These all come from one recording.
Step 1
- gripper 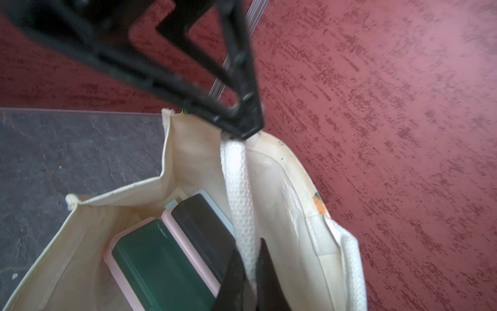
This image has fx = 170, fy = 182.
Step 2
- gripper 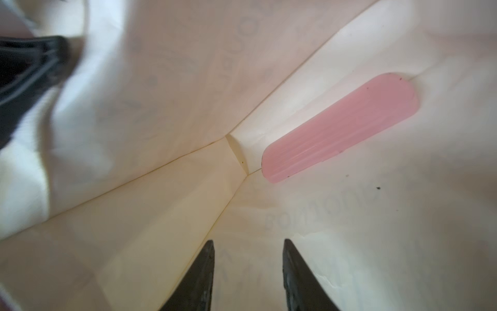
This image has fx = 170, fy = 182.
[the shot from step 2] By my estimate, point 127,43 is 105 millimeters from the camera.
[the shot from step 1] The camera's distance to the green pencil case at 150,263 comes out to 225 millimeters.
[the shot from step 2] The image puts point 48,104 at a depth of 98 millimeters.
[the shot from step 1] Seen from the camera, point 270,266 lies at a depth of 74 millimeters.
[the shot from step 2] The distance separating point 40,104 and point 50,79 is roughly 15 millimeters.
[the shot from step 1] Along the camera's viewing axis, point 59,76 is 445 millimeters out.
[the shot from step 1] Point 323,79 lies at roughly 487 millimeters from the camera.
